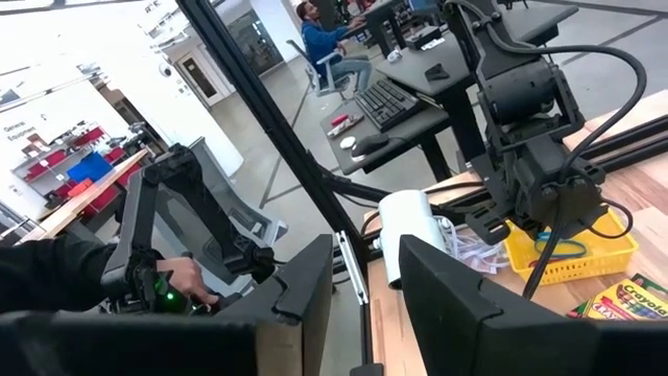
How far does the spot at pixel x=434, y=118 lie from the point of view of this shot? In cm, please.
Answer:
About 100.9 centimetres from the camera.
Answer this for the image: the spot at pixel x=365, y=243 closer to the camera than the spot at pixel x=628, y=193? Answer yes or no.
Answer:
no
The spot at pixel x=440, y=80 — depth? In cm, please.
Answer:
Depth: 99.3 centimetres.
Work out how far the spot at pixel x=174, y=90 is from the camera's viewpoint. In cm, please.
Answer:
It's 416.9 centimetres away.
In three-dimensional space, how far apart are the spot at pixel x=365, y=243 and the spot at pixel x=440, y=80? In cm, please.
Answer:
Close to 55.8 centimetres.
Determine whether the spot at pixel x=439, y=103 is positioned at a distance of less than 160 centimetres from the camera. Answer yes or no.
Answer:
yes
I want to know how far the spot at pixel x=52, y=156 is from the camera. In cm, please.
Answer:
The spot at pixel x=52, y=156 sits about 407.5 centimetres away.
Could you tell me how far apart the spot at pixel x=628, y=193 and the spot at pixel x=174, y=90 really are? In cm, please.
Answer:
Close to 453.5 centimetres.
